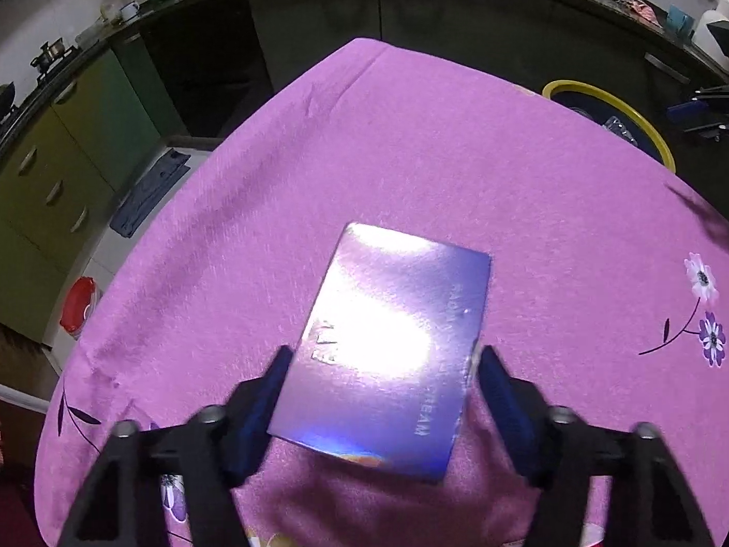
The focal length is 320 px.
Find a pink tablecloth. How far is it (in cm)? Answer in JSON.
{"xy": [440, 160], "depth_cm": 22.6}
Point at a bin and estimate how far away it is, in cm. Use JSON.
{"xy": [621, 114], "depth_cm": 38.0}
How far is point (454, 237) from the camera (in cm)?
19.7
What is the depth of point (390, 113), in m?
0.248
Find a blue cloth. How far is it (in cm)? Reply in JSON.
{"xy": [150, 191], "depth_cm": 123.4}
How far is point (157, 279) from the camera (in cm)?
17.4
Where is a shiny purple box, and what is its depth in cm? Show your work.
Location: (388, 341)
Opposite edges: (305, 325), (473, 374)
Span in the image = √((473 − 305)² + (374 − 325)²) = 175 px
Real span ≈ 5.3 cm
Depth = focal length × real span / span in the image = 320 × 5.3 / 175 = 9.7 cm
